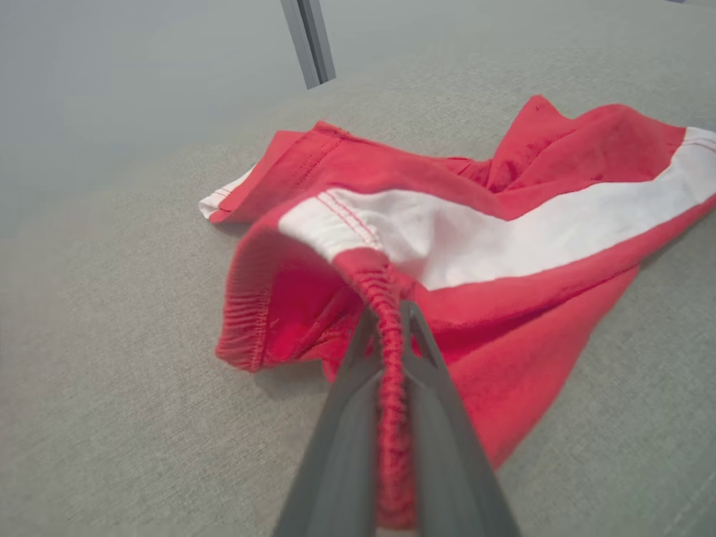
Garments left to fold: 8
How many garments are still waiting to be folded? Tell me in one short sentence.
There are 8 garments left to fold.
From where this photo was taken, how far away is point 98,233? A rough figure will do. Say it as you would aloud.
two hundred ninety-one millimetres
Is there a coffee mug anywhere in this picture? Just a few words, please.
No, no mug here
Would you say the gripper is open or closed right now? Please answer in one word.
Closed
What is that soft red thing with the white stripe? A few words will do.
A piece of clothing
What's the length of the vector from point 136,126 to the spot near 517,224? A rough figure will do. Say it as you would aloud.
six hundred eighteen millimetres
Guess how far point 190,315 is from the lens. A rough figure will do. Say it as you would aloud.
two hundred ten millimetres
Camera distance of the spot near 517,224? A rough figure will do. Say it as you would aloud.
one hundred seventy-four millimetres
